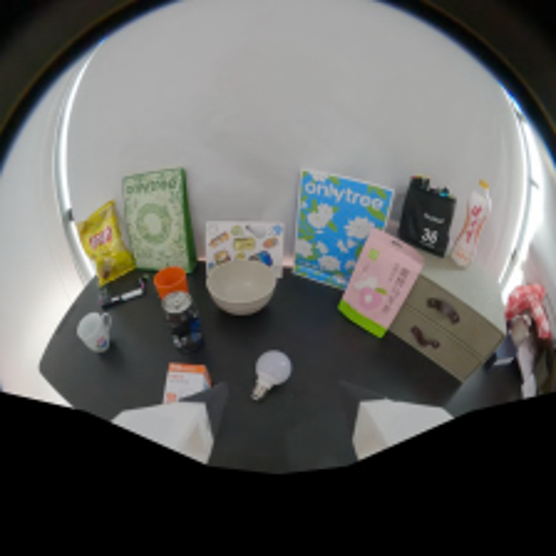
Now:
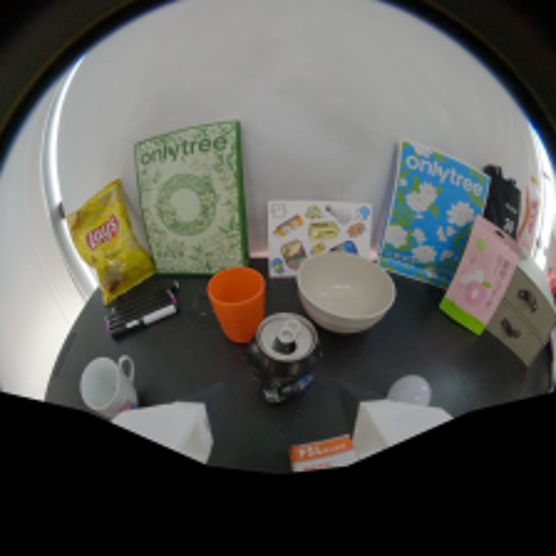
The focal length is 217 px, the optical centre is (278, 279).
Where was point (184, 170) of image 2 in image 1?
[152, 200]
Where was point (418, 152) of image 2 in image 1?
[315, 179]
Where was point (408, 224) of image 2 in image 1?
[311, 238]
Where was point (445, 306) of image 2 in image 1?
[343, 307]
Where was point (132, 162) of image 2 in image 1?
[121, 191]
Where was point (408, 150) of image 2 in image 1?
[307, 177]
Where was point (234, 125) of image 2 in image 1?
[180, 171]
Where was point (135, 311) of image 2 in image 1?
[118, 291]
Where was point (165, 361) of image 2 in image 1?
[130, 322]
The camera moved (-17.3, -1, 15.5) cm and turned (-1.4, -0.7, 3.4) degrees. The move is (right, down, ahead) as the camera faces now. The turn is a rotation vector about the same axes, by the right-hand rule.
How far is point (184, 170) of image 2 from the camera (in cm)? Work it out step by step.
In image 1: (152, 200)
Lens distortion: too large to triangulate
Depth by eye ~ 31.1 cm
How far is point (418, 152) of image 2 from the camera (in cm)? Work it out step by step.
In image 1: (315, 179)
Lens distortion: too large to triangulate
Depth by eye ~ 26.8 cm
